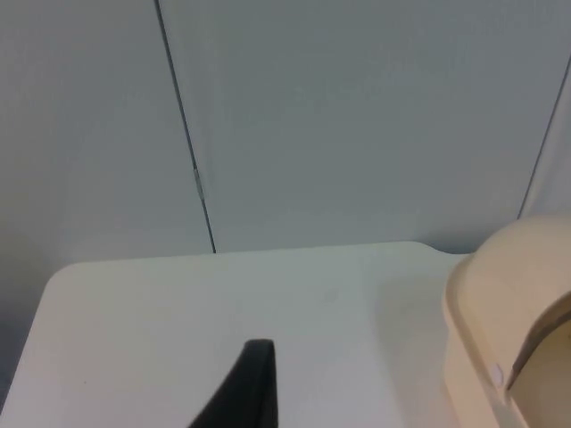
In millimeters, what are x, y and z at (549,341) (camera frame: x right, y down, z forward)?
(183, 82, 388)

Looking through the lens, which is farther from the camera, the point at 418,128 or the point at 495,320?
the point at 418,128

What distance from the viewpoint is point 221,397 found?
91 millimetres

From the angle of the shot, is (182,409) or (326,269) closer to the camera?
(182,409)

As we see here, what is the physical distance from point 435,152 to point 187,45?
297 millimetres

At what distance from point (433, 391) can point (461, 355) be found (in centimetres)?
11.0

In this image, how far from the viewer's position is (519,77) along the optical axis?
564 millimetres

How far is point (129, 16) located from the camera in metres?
0.494

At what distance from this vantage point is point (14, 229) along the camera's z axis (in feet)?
2.214

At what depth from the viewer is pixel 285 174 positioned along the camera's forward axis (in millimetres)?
636

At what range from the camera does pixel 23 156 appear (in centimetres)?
59.8

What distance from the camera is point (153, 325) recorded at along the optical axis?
650 mm

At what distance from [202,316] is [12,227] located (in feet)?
0.840

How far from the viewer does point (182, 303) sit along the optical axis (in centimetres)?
67.1

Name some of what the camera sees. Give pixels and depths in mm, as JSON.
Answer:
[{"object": "grey partition wall", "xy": [312, 116], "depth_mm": 581}]

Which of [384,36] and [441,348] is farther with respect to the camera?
[441,348]

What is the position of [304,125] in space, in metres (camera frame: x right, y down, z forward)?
(0.017, -0.106, 0.589)

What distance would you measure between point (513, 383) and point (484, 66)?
311mm
